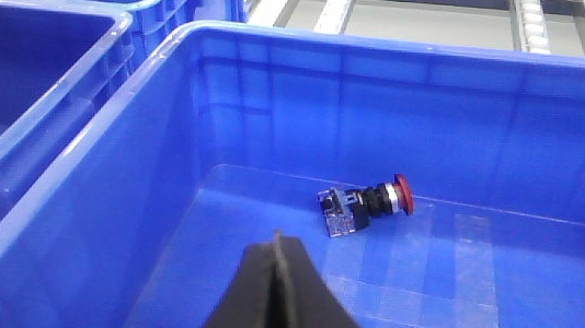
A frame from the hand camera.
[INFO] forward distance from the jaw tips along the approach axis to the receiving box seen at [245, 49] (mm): 369
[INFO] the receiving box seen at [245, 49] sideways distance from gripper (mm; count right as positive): -22
